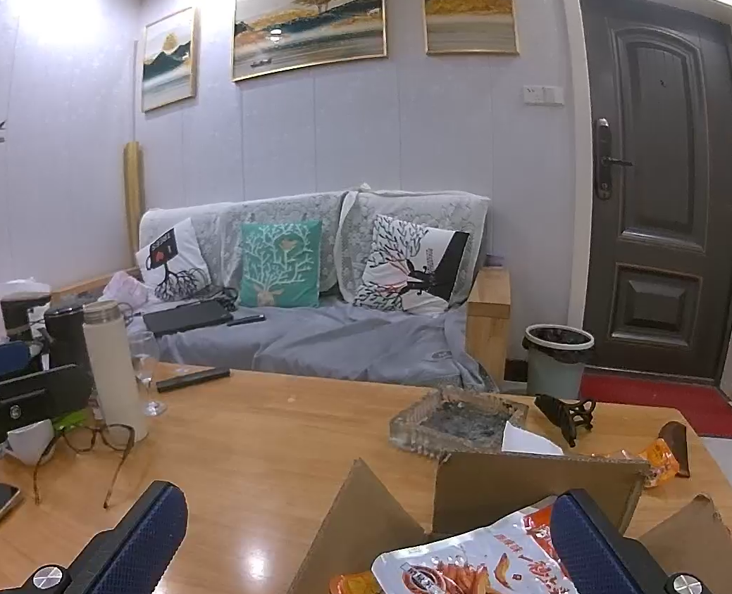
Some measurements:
Depth estimate for the surface at [254, 413], please. (Unit: feet) Roughly is fine.
around 2 feet
I want the depth gap: how far behind the surface at [269, 471] is the surface at [516, 377] in feet? Roughly is fine.
around 4 feet
What distance separates the surface at [333, 241] from the camera in feet? Roughly is fine.
around 6 feet
Okay, how far behind the surface at [37, 455] does the surface at [189, 218] sit in feet? Roughly is fine.
around 5 feet
What's the distance from my viewpoint to the surface at [425, 360] in feet? Roughly is fine.
around 4 feet
In three-dimensional space, how far apart are the surface at [189, 218] and the surface at [269, 471] in feet? Roughly is fine.
around 6 feet
